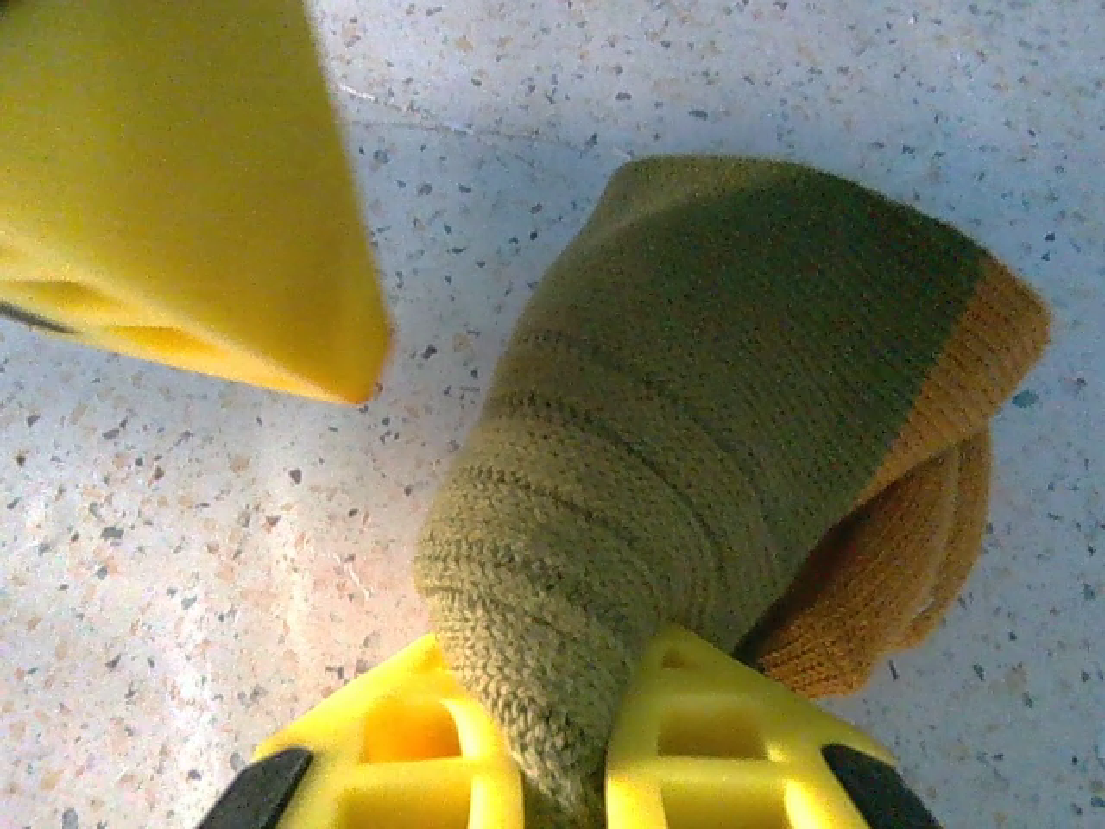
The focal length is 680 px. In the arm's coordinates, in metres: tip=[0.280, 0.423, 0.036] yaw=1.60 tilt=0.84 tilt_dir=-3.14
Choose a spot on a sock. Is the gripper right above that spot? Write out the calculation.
Sock: at (691, 449)
Where the gripper would land: (565, 672)
Gap right in the picture ≈ 0.015 m
Gap up in the picture ≈ 0.024 m
Picture right, in the arm's axes = (cos(yaw), sin(yaw)) = (cos(1.60), sin(1.60)) = (-0.029, 1.000)
Picture up, in the arm's axes = (-sin(yaw), cos(yaw)) = (-1.000, -0.029)
Move = gap right × picture right + gap up × picture up = 0.015 × (-0.029, 1.000) + 0.024 × (-1.000, -0.029) = (-0.024, 0.014) m
Goal = tip + move = (0.280, 0.423) + (-0.024, 0.014) = (0.256, 0.437) m
Distance to move = √((-0.024)² + 0.014²) = 0.028 m
Lined up (within 0.02 m)? 0.028 ≥ 0.02, so no
